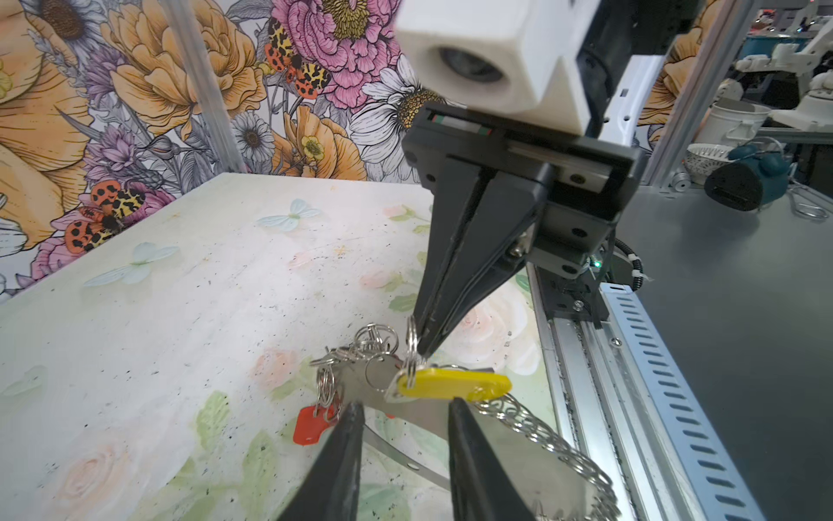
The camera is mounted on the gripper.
**Robot self-check: advance 6 in in gripper direction; still short of the red tag located at column 311, row 426?
1) No 2) Yes**
1

**How far must the arm move sideways so the gripper is aligned with the red tag located at column 311, row 426?
1) right by 3.3 in 2) left by 3.3 in**
2

